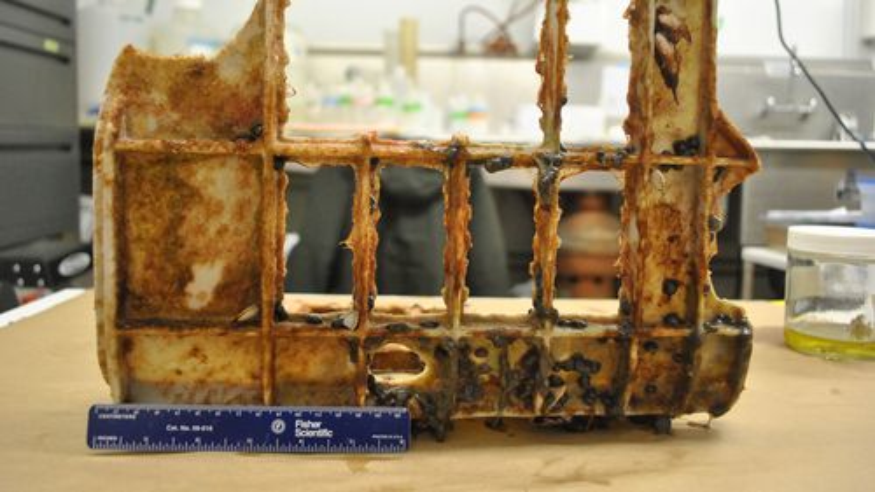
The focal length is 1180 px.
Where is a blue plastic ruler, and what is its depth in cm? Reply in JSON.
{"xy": [245, 429], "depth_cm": 58.3}
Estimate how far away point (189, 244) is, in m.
0.603
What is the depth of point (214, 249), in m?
0.603
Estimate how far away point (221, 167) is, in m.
0.598
